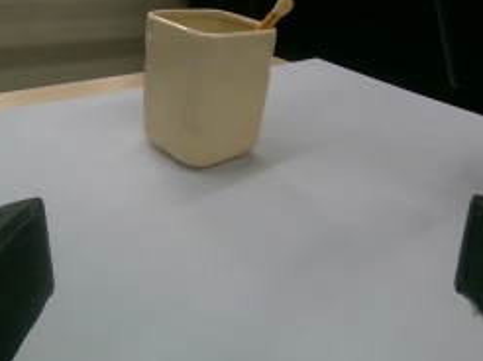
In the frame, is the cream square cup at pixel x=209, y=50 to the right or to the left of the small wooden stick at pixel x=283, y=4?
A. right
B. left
B. left
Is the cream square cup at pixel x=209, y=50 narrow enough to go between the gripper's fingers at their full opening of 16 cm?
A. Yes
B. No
A. Yes
